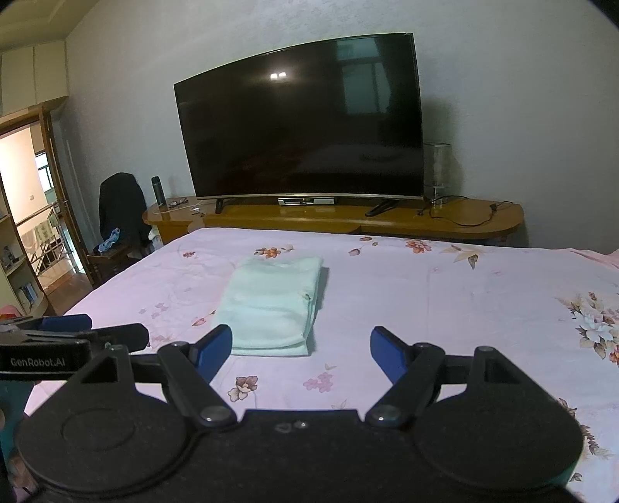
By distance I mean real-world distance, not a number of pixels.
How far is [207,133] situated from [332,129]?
657mm

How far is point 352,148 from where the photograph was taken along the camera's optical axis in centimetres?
110.9

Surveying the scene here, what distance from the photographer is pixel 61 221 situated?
2.341m

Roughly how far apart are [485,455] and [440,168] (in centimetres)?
129.8

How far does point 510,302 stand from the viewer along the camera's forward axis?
458mm

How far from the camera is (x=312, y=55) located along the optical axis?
0.953 metres

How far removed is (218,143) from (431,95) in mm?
1053

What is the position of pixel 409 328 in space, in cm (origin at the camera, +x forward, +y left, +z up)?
(45.5, -18.1, -10.9)

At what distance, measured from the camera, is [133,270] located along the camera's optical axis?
795 mm

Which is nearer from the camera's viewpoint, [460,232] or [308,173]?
[460,232]

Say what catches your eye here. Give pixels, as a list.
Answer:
- glass vase (437, 170)
- open doorway (27, 217)

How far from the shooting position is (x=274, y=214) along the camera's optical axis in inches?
51.84

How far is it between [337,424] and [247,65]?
54.73 inches

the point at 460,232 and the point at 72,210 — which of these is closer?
the point at 460,232

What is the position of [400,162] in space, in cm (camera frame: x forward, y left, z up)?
(105.9, -39.3, 40.4)

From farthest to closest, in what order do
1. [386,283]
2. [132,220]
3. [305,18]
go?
[132,220], [305,18], [386,283]

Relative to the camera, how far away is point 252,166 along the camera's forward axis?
1.319 m

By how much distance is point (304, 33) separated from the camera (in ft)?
3.633
